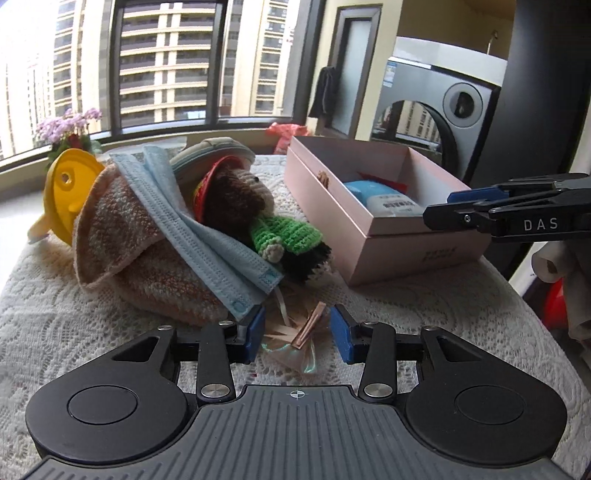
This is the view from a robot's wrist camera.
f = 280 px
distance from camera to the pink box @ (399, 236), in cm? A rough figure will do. It's about 21 cm away.
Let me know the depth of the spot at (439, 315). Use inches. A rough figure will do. Roughly 8 in from the viewpoint.
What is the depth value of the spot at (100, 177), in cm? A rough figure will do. Depth: 17 cm.
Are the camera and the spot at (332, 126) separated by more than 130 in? no
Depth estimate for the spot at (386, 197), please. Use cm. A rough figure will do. The depth is 27 cm.
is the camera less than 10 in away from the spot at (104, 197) yes
